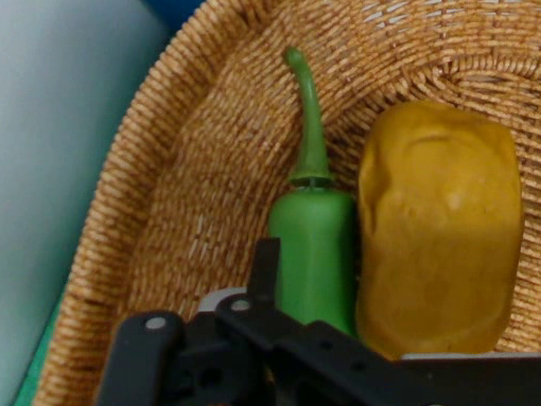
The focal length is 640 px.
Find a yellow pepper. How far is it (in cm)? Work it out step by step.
Pixel: (440, 226)
Edges: (361, 229), (522, 231)
Span in pixels = √((522 − 361)² + (231 − 229)²) = 161 px
Physical span ≈ 5.0 cm
Depth = focal length × physical span / span in pixels = 640 × 5.0 / 161 = 19.9 cm
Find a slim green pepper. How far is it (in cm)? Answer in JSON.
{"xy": [314, 247], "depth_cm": 21.8}
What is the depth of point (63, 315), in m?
0.181
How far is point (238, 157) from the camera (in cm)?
23.5
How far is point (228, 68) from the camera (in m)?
0.209
